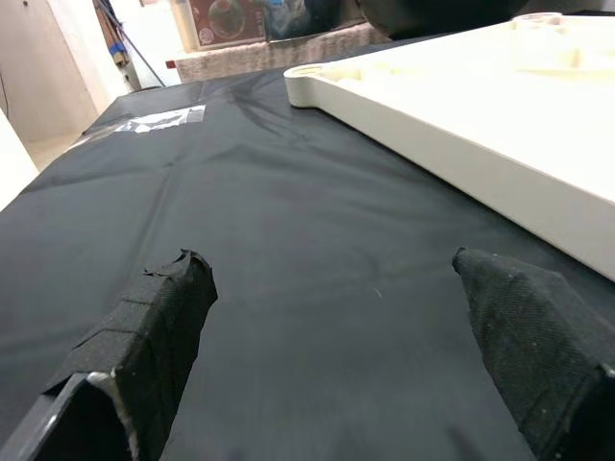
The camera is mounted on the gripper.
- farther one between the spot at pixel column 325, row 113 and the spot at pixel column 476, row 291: the spot at pixel column 325, row 113
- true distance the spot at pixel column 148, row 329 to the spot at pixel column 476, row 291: 2.9 inches
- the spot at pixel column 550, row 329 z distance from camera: 2.7 inches
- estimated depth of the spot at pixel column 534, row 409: 2.8 inches
